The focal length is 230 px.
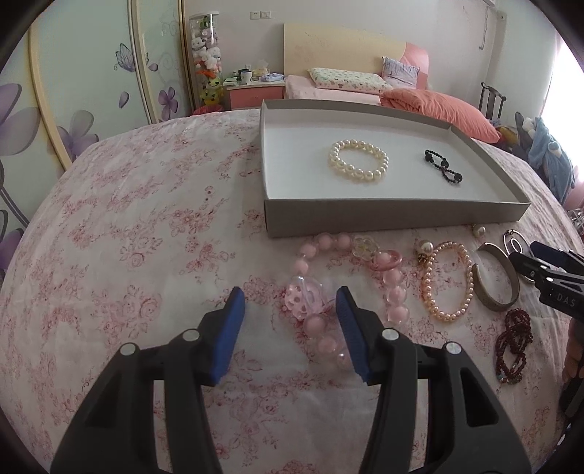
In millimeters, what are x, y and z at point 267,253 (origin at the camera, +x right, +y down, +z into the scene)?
(-16, 11, 148)

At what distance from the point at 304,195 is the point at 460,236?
149 millimetres

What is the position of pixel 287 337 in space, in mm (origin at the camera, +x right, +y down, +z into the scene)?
(-2, 54, 114)

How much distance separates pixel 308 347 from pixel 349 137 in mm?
246

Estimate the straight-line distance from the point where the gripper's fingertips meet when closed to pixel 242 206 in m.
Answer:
0.084

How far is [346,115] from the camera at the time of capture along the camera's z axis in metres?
0.278

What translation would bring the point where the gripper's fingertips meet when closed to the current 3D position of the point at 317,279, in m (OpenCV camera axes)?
(0.016, -0.009, 0.005)

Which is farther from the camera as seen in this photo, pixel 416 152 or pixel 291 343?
pixel 416 152

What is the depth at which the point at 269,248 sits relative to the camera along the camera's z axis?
5.93 inches

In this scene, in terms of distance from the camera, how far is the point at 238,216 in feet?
0.552

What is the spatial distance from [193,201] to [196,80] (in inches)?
81.68

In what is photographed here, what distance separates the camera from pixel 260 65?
61.94 inches

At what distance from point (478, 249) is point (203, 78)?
215.8 centimetres

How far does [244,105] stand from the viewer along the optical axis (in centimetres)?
160.2

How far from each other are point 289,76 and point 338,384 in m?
2.138

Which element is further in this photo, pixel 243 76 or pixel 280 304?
pixel 243 76

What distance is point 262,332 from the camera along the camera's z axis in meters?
0.115

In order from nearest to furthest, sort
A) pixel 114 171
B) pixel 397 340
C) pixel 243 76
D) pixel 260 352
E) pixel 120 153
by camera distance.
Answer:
pixel 397 340 < pixel 260 352 < pixel 114 171 < pixel 120 153 < pixel 243 76

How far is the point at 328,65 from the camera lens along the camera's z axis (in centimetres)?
157.2

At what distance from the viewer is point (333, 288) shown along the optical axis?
0.133m

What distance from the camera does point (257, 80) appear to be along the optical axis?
4.987ft

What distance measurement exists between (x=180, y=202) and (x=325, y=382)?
0.579ft

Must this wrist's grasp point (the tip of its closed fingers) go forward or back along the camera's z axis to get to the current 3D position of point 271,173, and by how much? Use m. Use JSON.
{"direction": "forward", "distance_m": 0.070}

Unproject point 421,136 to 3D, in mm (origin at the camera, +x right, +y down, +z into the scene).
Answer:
(208, -163, 288)

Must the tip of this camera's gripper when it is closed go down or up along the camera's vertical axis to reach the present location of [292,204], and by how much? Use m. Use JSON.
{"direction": "up", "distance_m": 0.055}

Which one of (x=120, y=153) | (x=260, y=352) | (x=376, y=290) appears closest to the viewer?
(x=260, y=352)
